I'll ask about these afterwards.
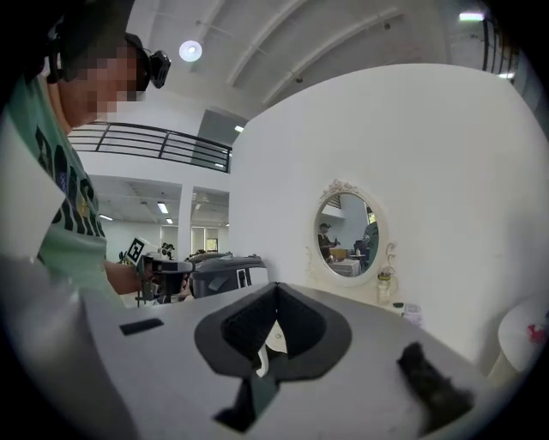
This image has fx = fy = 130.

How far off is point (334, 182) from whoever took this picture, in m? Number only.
0.83

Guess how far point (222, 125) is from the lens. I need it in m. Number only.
3.49

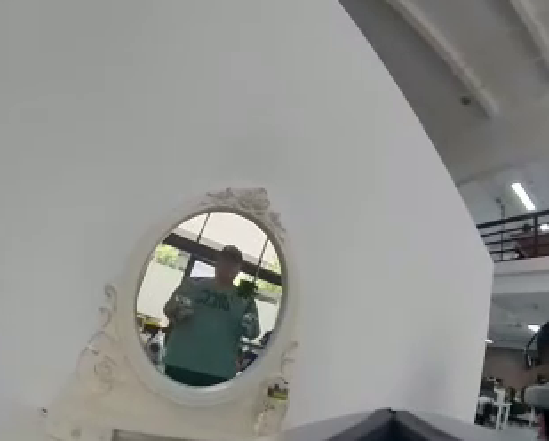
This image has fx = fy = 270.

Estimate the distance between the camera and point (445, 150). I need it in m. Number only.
4.71

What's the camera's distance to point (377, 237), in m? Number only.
1.11

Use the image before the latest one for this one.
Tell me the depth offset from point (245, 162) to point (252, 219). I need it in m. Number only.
-0.37

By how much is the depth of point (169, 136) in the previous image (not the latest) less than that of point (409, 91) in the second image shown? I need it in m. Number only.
2.36

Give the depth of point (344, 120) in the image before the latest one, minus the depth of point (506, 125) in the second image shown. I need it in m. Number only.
-2.82

